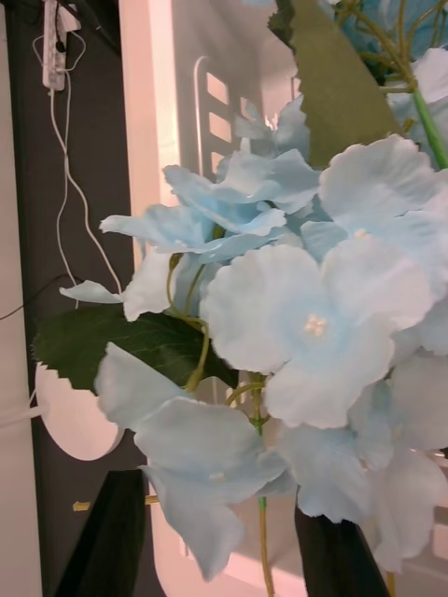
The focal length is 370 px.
What distance is pixel <44, 485> from the camera at, in centimetres? Answer: 181
Which is the closer of the two, pixel <174, 567> or pixel <117, 254>? Answer: pixel <174, 567>
If I'm looking through this camera, how far away is pixel <67, 173>, in centimetres? Answer: 150
